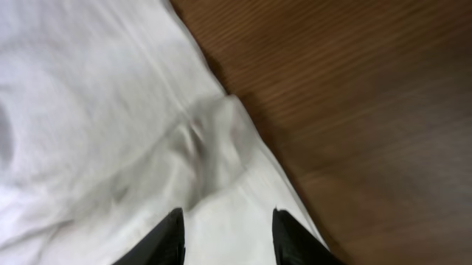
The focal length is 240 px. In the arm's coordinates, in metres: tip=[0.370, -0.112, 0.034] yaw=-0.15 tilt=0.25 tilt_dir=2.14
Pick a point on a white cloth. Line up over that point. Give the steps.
White cloth: at (130, 143)
Where the gripper would land: (247, 172)
Offset right in the picture ≈ -0.074 m
Offset up in the picture ≈ 0.013 m
Picture right, in the arm's axes = (cos(yaw), sin(yaw)) = (cos(-0.15), sin(-0.15)) = (0.989, -0.149)
Picture up, in the arm's axes = (-sin(yaw), cos(yaw)) = (0.149, 0.989)
Move = offset right * picture right + offset up * picture up = -0.074 * (0.989, -0.149) + 0.013 * (0.149, 0.989) = (-0.071, 0.024) m
Target = tip + move = (0.370, -0.112) + (-0.071, 0.024) = (0.299, -0.088) m
Length of the move = sqrt((-0.071)^2 + 0.024^2) = 0.075 m
Lined up already (within 0.02 m)? 0.075 >= 0.02, so no
